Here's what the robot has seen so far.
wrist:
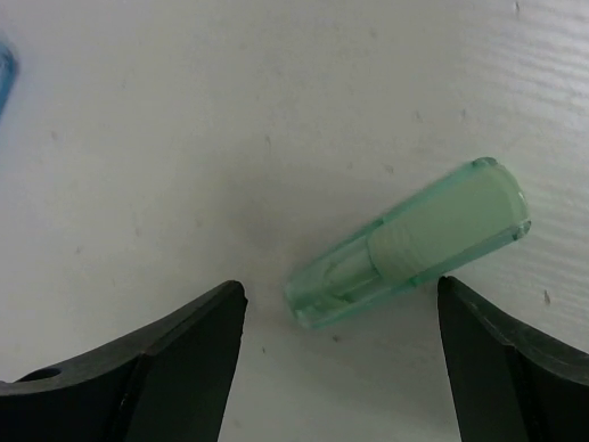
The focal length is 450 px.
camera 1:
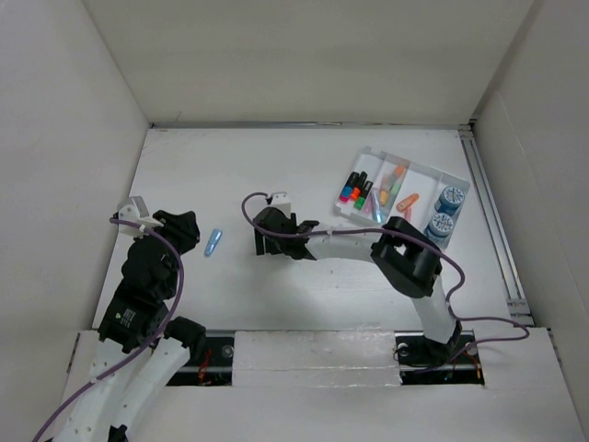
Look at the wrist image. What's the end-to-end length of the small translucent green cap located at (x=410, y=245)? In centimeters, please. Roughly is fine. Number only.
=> 9
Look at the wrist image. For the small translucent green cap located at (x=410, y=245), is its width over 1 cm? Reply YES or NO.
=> YES.
